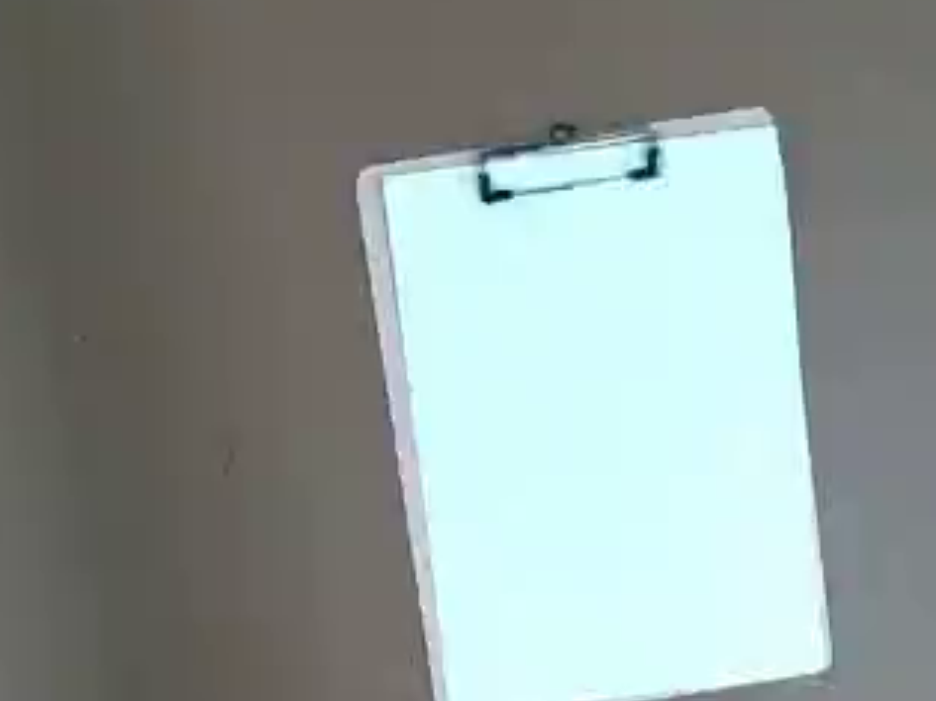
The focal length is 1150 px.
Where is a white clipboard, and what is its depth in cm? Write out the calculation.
Location: (601, 420)
Edges: (564, 145), (648, 700)
Apparent size = sqrt((648 - 564)^2 + (700 - 145)^2) = 561 px
True size: about 30.4 cm
Depth = focal length * true size / apparent size = 1150 * 30.4 / 561 = 62.3 cm
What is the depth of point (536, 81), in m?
0.599
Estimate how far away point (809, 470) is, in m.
0.624
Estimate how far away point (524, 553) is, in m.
0.626
